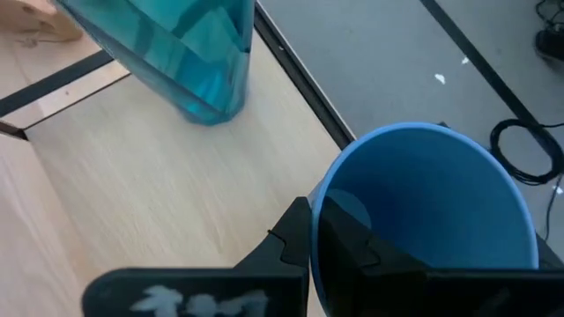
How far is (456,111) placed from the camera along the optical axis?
53.45 inches

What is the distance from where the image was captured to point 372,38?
1423 mm

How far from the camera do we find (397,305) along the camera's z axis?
42 mm

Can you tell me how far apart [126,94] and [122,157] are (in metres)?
0.051

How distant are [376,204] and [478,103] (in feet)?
5.054

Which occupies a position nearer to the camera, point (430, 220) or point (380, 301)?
point (380, 301)

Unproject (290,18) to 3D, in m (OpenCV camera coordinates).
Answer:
(0.035, -0.703, 1.406)

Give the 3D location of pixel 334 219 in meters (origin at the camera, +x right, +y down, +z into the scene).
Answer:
(0.015, 0.017, 0.083)

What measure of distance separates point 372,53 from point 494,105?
649 mm

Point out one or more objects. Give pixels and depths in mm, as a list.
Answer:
- teal tumbler (176, 53): 117 mm

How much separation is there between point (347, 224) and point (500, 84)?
1.744 meters

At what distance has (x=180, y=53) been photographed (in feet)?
0.385

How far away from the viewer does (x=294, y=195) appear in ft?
0.702

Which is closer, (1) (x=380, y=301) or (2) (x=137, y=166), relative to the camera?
(1) (x=380, y=301)

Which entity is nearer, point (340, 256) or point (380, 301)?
point (380, 301)

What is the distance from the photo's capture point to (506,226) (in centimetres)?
10.4

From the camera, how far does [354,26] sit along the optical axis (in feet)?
4.691

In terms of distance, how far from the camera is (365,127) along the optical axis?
4.276 feet
